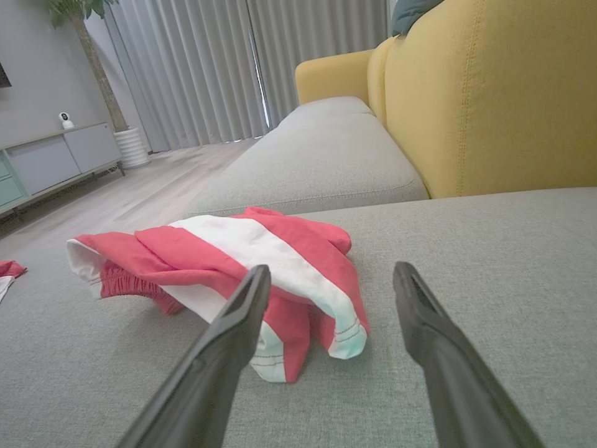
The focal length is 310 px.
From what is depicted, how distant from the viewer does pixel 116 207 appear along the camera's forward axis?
7.014ft

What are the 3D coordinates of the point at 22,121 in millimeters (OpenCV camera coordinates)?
(-2147, -800, 2568)

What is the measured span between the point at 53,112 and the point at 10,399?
11.113 feet

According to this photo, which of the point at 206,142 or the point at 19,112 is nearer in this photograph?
the point at 19,112

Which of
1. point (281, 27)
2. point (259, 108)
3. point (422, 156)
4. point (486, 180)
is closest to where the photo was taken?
point (486, 180)

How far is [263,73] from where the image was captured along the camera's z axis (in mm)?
3601

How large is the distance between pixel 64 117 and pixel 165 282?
3.455 m

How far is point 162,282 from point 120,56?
441.4 cm

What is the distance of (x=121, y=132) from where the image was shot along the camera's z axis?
3205 mm

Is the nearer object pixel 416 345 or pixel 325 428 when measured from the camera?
pixel 416 345

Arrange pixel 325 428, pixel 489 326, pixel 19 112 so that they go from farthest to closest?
pixel 19 112
pixel 489 326
pixel 325 428

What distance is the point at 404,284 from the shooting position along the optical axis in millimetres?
92

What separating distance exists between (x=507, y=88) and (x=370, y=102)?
6.097 feet

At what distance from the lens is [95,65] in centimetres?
316.6

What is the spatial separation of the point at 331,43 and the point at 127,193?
8.299ft

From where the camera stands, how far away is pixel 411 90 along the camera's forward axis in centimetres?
80.5

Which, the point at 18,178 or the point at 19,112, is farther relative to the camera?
the point at 19,112

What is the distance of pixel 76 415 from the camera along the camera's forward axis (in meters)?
0.210

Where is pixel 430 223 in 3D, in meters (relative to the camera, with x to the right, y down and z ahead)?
(0.155, -0.001, 0.349)

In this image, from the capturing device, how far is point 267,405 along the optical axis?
18.5cm

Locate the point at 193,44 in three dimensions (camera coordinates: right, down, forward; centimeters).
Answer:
(-113.9, -194.8, 357.8)

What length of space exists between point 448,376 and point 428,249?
0.248 metres

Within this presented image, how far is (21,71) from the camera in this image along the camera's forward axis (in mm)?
2602
